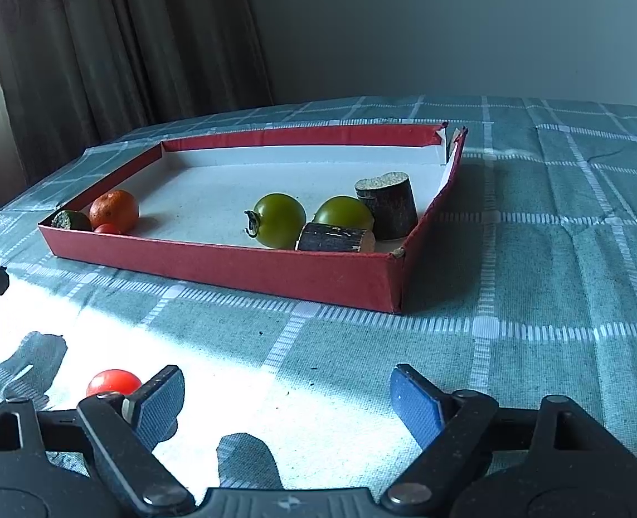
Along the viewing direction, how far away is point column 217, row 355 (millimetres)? About 195 millimetres.
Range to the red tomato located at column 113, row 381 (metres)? About 0.161 metres.
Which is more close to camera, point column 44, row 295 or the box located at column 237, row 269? The box located at column 237, row 269.
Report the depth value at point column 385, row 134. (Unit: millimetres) About 342 millimetres.
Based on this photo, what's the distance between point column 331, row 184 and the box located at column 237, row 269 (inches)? About 5.6 inches.
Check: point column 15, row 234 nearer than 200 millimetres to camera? No.
